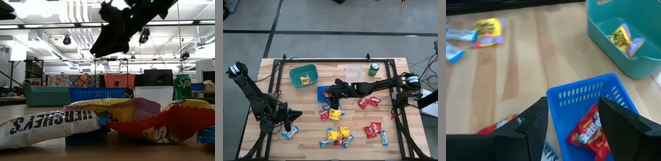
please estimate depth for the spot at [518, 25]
approximately 14.9 in
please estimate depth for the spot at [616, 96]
approximately 8.9 in
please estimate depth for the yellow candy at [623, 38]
approximately 12.1 in
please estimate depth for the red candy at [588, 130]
approximately 8.8 in
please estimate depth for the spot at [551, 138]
approximately 9.1 in
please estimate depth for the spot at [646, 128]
approximately 2.3 in
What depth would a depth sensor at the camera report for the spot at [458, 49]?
approximately 12.9 in
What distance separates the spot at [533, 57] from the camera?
approximately 12.7 in
